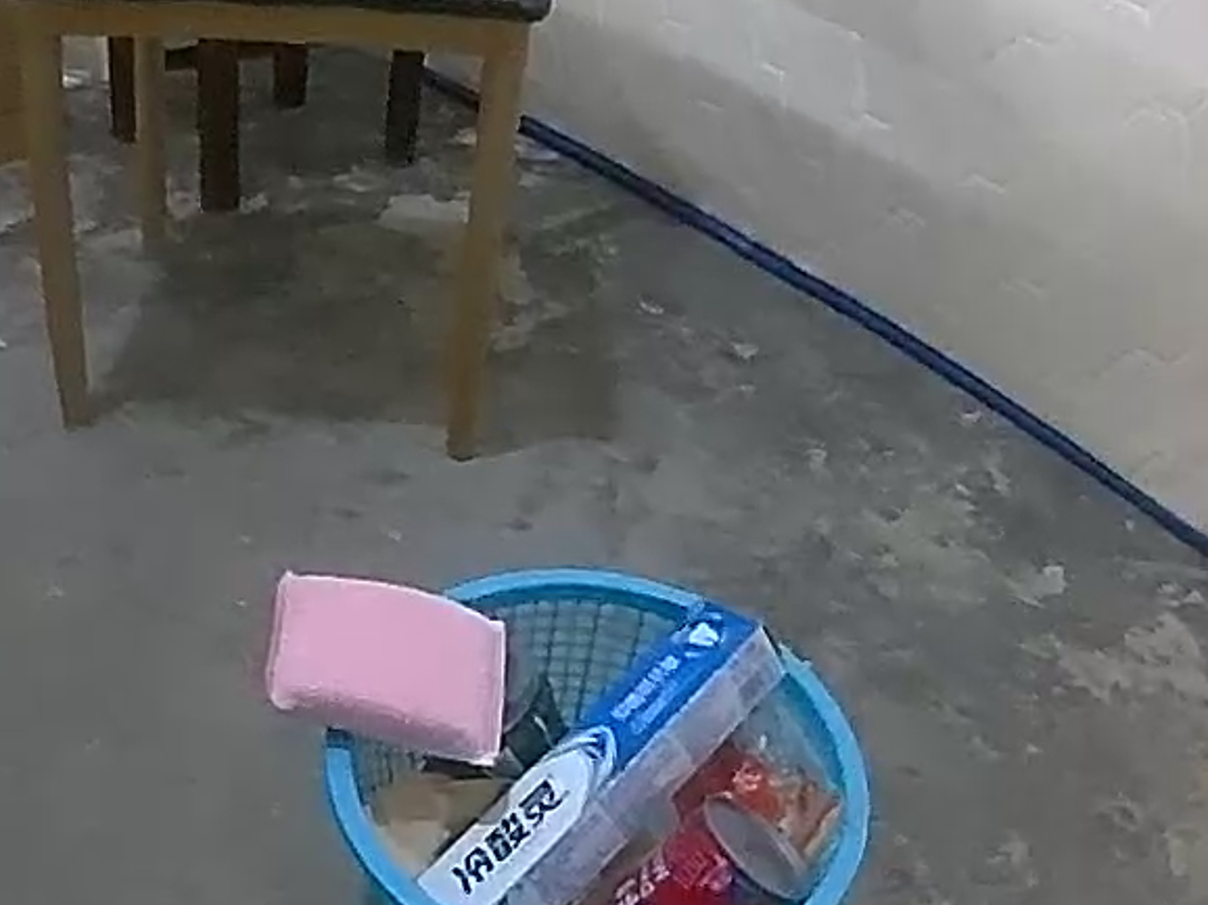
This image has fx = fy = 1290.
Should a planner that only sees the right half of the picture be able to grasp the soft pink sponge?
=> No.
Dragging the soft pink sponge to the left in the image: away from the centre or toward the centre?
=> Away from the centre.
